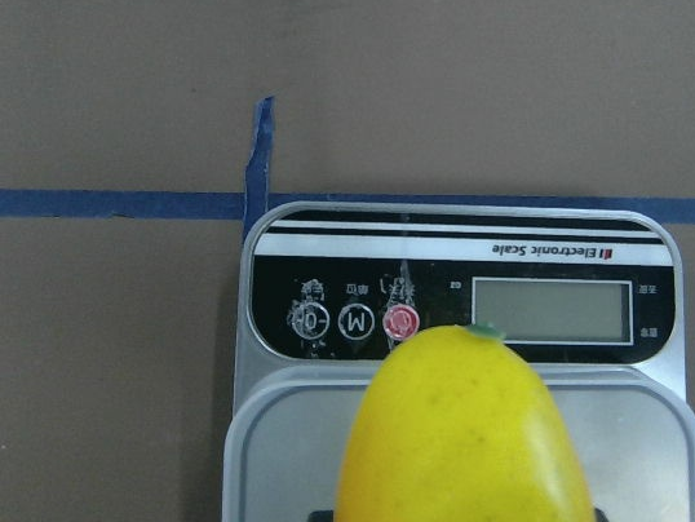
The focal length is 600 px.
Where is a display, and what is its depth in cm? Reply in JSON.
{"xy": [532, 309], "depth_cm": 20.0}
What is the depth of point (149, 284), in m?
0.210
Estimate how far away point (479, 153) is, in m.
0.224
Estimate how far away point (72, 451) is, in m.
0.203
